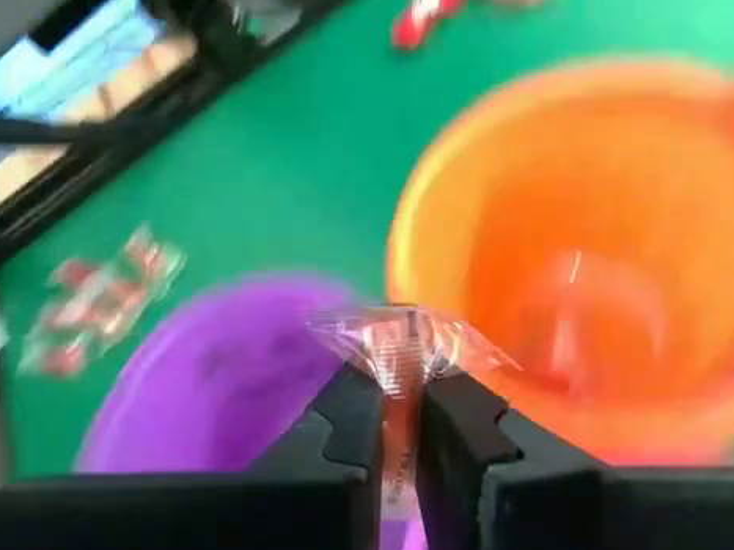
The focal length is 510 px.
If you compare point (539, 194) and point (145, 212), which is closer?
point (539, 194)

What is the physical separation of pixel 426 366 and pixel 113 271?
0.47 metres

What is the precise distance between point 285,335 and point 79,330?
0.28 metres

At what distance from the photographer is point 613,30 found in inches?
16.22

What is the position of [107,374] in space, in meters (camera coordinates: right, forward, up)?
(-0.225, 0.433, -0.086)

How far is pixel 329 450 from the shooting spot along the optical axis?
0.06m

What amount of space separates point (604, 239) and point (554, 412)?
5.56 inches

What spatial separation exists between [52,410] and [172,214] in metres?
0.21

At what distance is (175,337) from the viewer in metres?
0.27

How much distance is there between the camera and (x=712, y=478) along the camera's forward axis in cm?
3.6

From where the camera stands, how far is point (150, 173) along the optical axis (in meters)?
0.53

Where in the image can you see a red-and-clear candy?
[403,343]

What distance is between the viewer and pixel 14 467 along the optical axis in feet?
1.39

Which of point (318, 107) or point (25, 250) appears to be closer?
point (318, 107)

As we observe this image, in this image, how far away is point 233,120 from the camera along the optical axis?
523 millimetres

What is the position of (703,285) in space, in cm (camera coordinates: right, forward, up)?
(16.6, 25.6, -0.5)

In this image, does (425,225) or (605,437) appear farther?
(425,225)

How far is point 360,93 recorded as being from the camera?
478 mm
